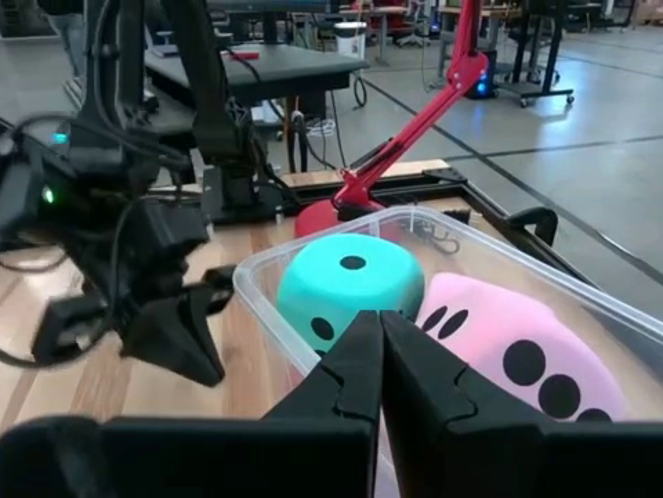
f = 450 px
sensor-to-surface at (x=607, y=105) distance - 431 cm.
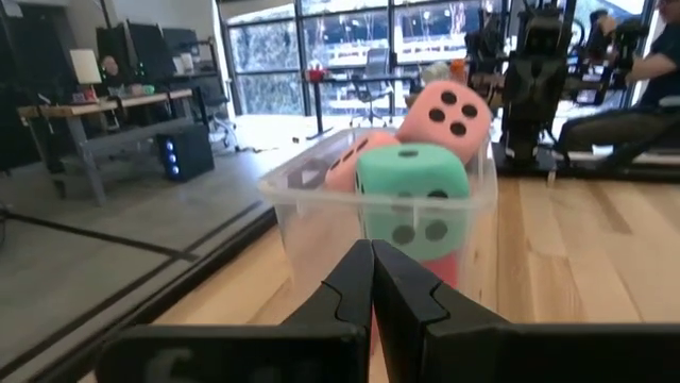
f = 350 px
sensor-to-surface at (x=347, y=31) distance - 490 cm.
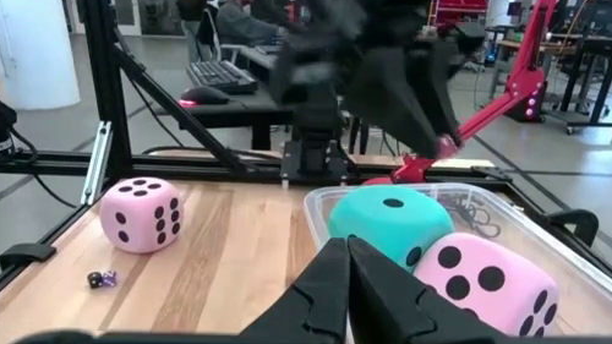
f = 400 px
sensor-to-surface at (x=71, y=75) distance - 377 cm.
